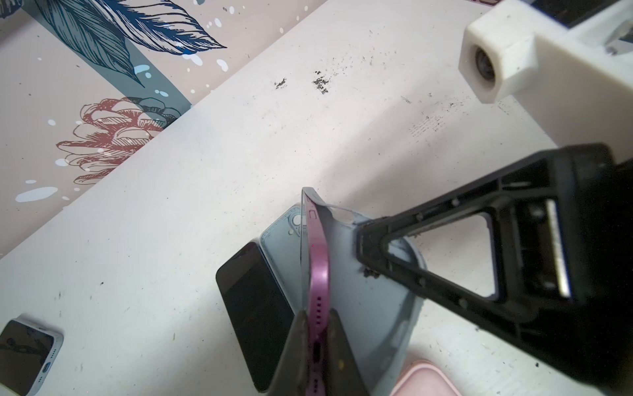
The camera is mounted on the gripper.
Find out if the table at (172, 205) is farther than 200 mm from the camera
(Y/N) Y
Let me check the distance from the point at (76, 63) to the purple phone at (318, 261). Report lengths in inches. Approximately 23.2 in.
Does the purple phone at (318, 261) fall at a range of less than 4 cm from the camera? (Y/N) N
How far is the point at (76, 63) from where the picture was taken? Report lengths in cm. About 40.1 cm from the camera.
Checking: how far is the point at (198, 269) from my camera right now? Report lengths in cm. It's 32.7 cm away.
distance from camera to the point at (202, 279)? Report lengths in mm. It's 318 mm away.
